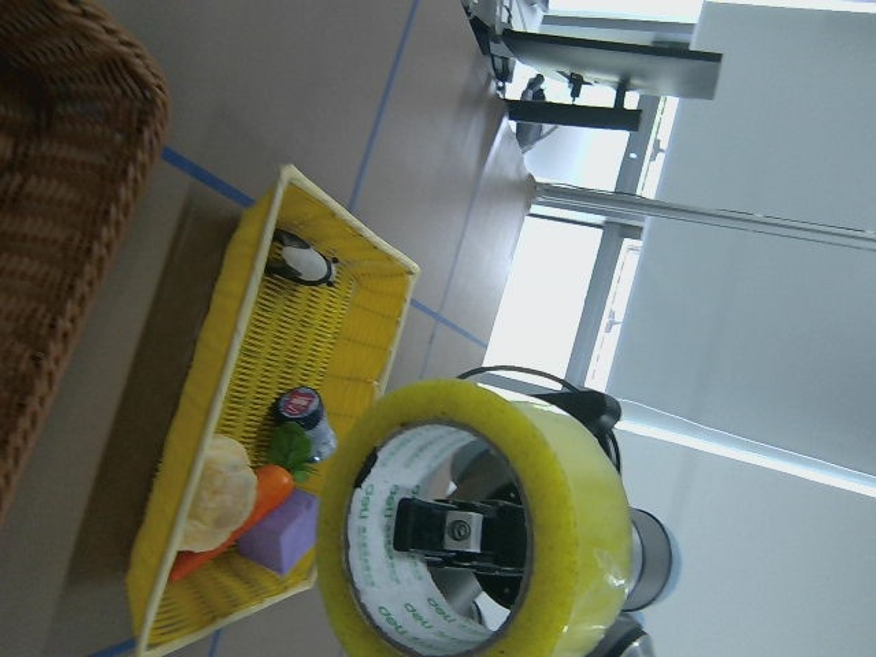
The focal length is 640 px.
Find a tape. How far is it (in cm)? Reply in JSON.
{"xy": [585, 591], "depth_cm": 18.4}
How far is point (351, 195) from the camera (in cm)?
70.5
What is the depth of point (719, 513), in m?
2.130
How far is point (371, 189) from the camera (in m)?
0.744
